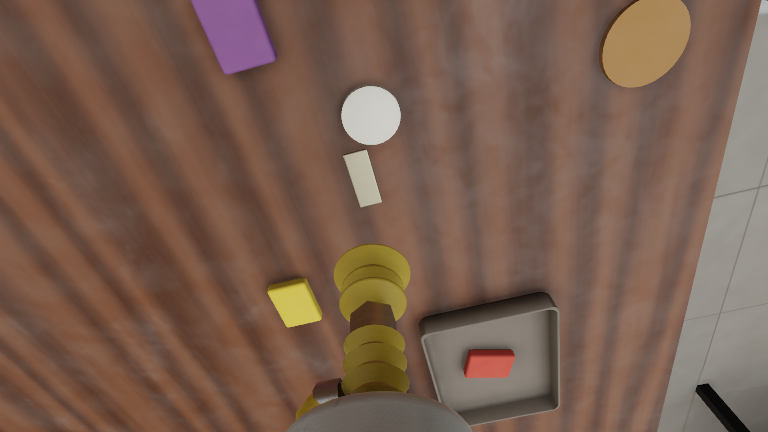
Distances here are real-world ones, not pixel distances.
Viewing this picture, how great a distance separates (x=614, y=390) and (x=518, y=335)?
189mm

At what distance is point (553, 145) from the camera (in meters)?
0.31

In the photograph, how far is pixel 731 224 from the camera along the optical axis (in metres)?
1.32

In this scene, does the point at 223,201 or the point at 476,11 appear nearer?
the point at 476,11

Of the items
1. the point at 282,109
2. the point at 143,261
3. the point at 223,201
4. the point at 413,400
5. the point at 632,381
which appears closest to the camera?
the point at 413,400

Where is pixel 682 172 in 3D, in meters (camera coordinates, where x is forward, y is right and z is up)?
(0.328, 0.258, 0.038)

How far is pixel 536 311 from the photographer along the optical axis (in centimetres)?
37.0

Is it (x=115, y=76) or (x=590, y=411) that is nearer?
(x=115, y=76)

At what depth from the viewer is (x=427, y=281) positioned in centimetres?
37.7

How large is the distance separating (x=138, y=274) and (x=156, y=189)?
98 mm

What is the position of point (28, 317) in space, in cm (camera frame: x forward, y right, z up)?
(37.3, -35.0, -10.0)

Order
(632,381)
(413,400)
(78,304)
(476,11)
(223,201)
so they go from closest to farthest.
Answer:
(413,400), (476,11), (223,201), (78,304), (632,381)

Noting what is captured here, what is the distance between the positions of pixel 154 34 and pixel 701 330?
2104mm

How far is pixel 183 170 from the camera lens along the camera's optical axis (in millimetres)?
302

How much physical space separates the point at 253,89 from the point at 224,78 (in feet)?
0.07

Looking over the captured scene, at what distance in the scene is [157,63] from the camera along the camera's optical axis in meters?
0.26

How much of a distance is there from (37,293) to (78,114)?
0.654ft

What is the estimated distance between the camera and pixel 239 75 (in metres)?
0.27

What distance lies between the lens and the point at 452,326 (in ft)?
1.24

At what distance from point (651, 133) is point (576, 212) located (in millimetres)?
85

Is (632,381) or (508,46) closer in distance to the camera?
(508,46)

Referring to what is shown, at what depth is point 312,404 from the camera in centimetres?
8.6

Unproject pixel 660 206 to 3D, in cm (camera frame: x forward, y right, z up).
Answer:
(34.5, 25.2, 0.9)
